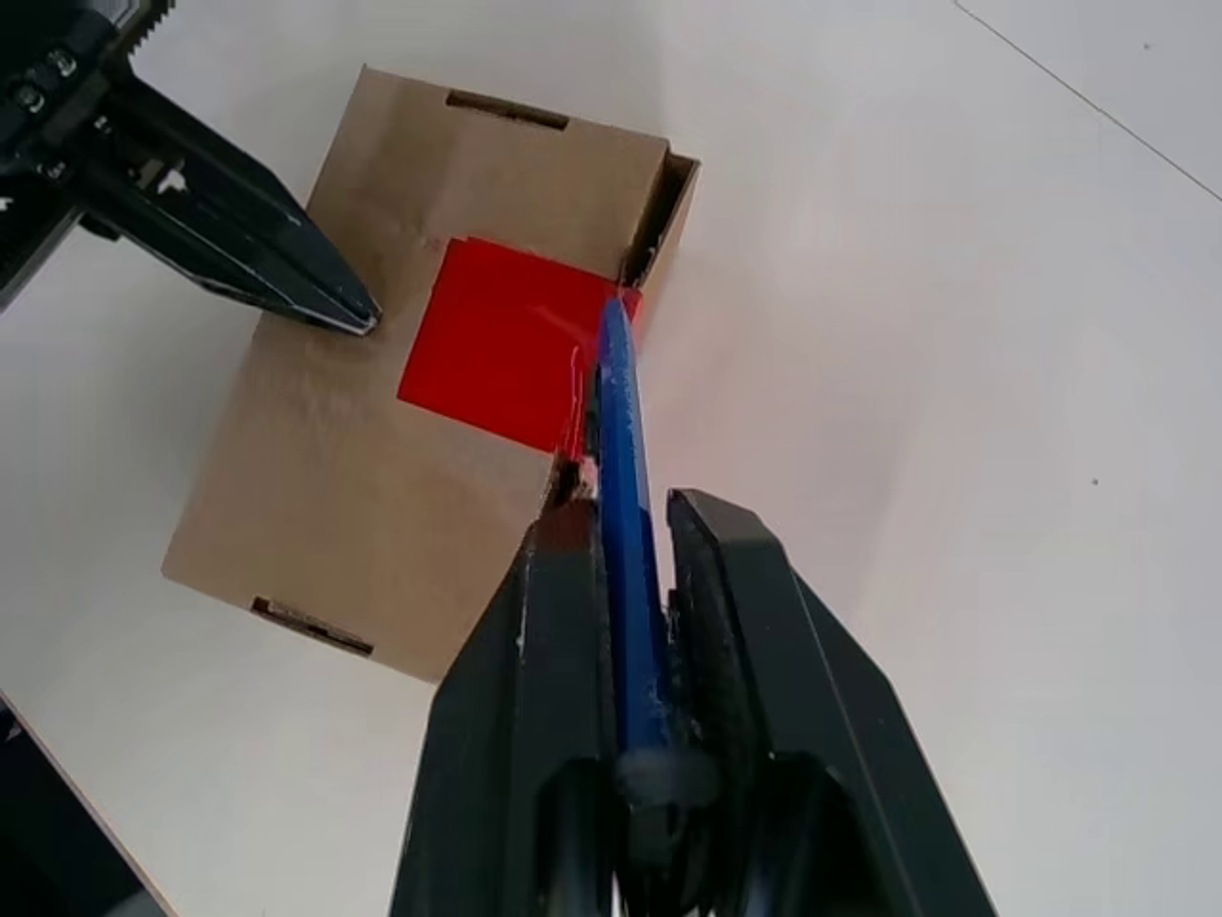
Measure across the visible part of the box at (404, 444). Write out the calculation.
True size ≈ 14.5 cm
Edge pixels: (325, 638), (541, 111)
Size in pixels = √((541 − 325)² + (638 − 111)²) = 570 px
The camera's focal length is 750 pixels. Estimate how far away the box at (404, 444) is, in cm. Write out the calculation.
Distance from the camera = focal length × true size ÷ size in pixels = 750 × 14.5 ÷ 570 = 19.1 cm
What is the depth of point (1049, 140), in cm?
25.0
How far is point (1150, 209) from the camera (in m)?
0.24
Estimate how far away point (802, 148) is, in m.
0.26
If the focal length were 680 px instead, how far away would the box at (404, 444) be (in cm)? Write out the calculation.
Distance from the camera = focal length × true size ÷ size in pixels = 680 × 14.5 ÷ 570 = 17.3 cm
